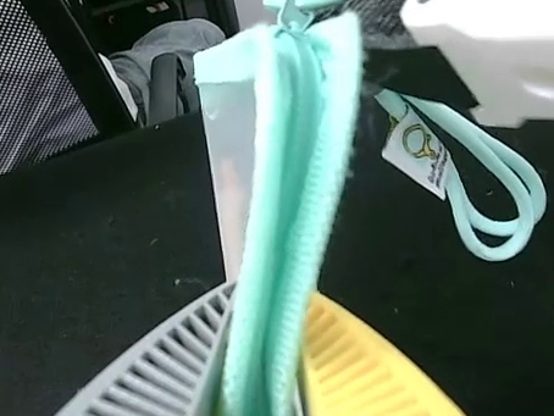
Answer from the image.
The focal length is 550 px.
Depth check: which is nearer the camera, pixel (459, 68) or pixel (394, 271)? Pixel (459, 68).
Work out how much farther pixel (5, 75) lies from the camera than pixel (204, 317) does. ~44.4 cm.
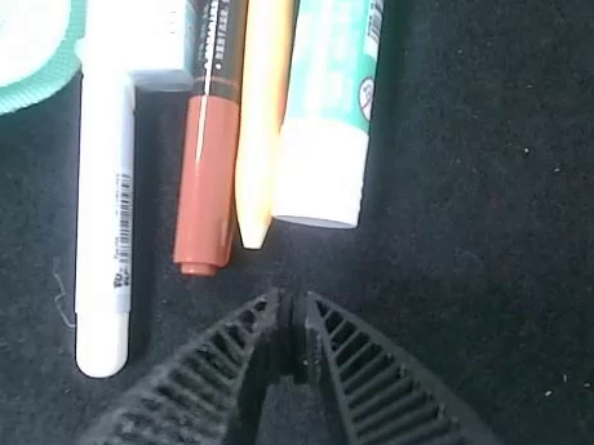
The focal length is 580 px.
Depth check: which is nearer the camera, pixel (96, 231) or pixel (350, 339)? Pixel (350, 339).
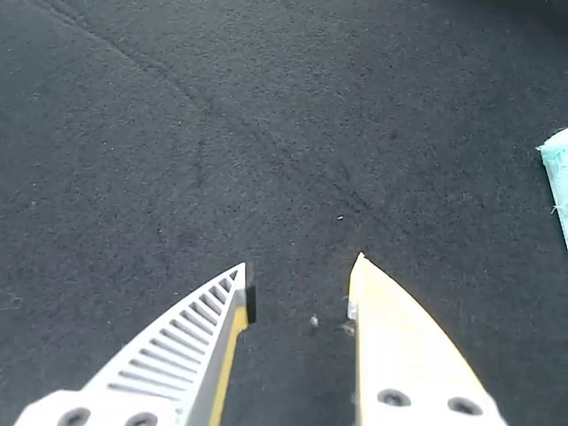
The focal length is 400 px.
Depth check: which is nearer the camera, pixel (513, 224) or pixel (65, 264)? Pixel (65, 264).
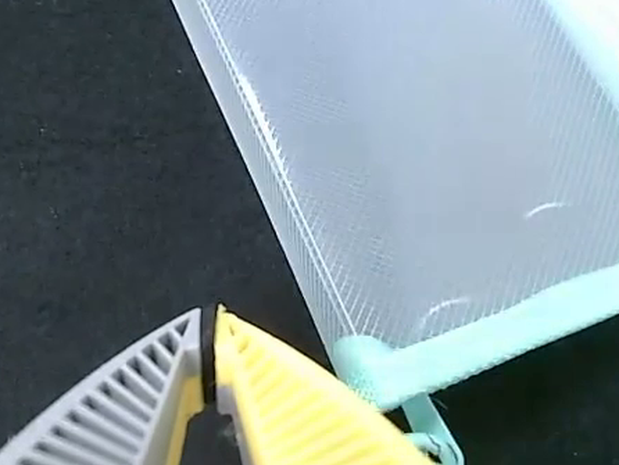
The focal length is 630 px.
Depth check: which is nearer the camera, pixel (555, 131) or pixel (88, 407)? Pixel (88, 407).
